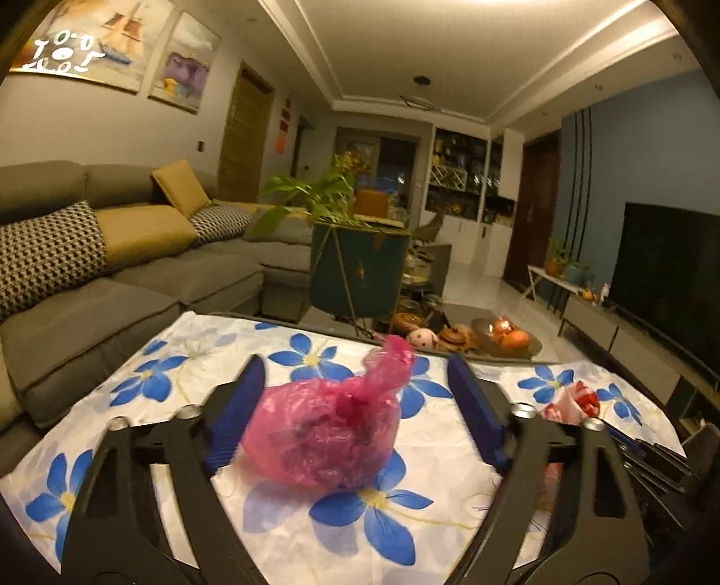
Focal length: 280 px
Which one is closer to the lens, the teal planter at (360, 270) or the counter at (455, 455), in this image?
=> counter
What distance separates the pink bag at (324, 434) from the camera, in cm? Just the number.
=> 14.0
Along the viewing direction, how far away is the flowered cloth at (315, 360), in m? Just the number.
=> 0.304
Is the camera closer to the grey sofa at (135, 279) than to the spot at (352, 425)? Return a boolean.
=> false
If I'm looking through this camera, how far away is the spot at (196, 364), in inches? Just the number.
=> 9.6
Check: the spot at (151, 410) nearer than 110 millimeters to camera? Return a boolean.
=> false
